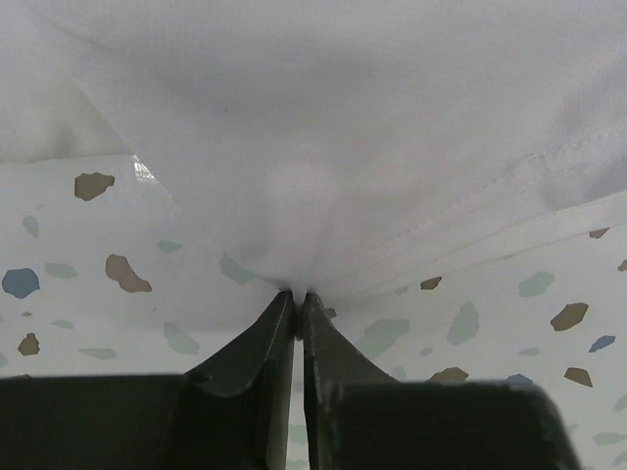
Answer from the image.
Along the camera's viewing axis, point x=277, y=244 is 139 mm out.
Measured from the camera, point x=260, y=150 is 125 mm away.
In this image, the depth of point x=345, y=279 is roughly 146 mm.
